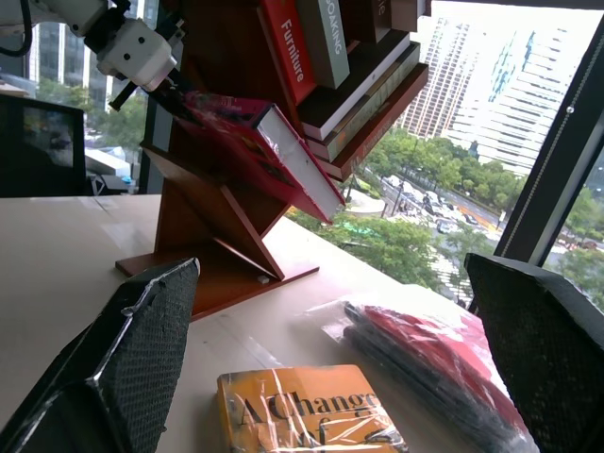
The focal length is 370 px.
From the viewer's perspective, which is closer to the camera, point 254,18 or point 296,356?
point 254,18

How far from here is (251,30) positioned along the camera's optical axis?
12.88 inches

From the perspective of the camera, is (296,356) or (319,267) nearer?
(296,356)

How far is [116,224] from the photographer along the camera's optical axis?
0.641 metres

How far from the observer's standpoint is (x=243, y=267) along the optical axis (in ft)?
1.939

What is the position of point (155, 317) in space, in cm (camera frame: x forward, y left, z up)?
(7.4, 2.8, -1.8)

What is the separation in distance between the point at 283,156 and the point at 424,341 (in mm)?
242

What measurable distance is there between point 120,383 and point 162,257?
1.725 ft

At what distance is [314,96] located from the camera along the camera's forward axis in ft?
1.313

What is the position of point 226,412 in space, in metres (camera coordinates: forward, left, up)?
(0.289, 0.055, -0.146)

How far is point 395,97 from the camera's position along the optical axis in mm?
445

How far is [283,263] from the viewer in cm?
65.1

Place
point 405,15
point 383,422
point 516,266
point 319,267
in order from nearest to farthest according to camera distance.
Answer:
point 516,266 < point 383,422 < point 405,15 < point 319,267

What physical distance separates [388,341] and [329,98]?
0.276 m

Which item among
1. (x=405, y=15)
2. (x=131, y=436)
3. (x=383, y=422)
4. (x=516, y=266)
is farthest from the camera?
(x=405, y=15)

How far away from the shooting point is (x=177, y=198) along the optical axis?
55.2 centimetres

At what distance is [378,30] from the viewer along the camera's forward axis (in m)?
0.382

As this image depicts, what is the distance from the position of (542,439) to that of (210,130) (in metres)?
0.405

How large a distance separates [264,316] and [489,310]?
1.418ft

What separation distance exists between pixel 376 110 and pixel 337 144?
0.073m

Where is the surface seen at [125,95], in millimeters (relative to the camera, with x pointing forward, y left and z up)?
(374, 175, 132)

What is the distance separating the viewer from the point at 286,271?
0.620 meters
